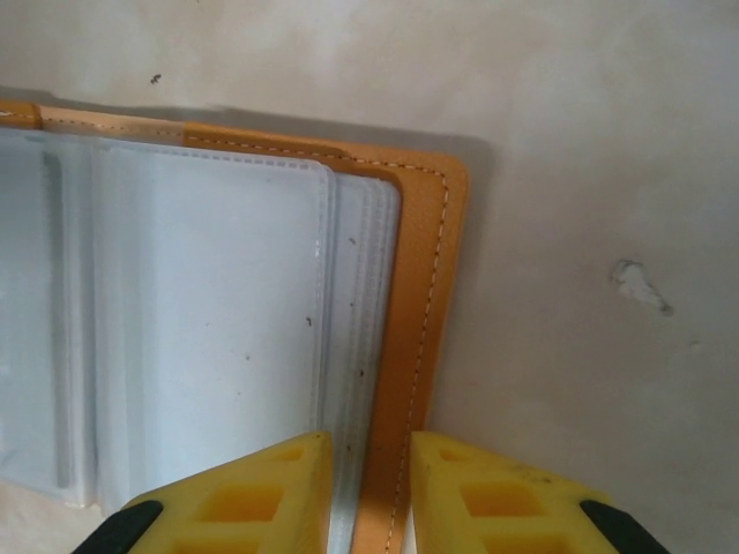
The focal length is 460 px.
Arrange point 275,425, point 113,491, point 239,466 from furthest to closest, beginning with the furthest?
point 113,491 > point 275,425 > point 239,466

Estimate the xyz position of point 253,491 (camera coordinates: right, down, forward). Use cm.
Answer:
(-1.8, 3.3, 7.1)

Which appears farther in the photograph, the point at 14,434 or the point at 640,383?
the point at 14,434

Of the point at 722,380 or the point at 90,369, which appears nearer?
the point at 722,380

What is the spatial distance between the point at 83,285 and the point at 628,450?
120 mm

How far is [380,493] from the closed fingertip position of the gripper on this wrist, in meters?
0.01

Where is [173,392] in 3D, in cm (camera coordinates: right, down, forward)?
(-4.4, 2.5, 10.1)

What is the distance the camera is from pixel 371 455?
96 mm

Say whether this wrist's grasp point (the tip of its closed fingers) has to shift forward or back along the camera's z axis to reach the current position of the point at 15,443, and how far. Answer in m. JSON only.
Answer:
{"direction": "forward", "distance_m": 0.025}

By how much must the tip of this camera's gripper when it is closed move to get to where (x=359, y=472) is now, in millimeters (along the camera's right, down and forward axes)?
(-3, 6, 4)

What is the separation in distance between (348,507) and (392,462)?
0.02 meters

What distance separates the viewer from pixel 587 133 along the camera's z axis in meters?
0.08

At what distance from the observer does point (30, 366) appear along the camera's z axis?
113 millimetres

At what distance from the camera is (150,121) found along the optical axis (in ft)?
0.32

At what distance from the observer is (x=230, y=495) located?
71 millimetres

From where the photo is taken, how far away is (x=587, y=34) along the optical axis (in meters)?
0.07

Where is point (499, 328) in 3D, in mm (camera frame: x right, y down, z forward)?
(25, 9, 87)

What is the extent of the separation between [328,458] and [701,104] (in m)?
0.09

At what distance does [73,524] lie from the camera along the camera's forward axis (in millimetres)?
136

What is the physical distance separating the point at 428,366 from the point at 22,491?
139 mm

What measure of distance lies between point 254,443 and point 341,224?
0.05 meters

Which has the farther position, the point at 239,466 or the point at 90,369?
the point at 90,369

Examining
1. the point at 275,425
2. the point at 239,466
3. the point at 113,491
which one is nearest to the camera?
the point at 239,466

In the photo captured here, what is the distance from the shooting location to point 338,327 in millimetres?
89

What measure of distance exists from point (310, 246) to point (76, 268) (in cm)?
5.9

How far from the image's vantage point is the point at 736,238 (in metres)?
0.07

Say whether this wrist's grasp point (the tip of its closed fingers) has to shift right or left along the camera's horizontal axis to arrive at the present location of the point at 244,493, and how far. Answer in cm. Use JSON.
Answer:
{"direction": "left", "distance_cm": 2.0}
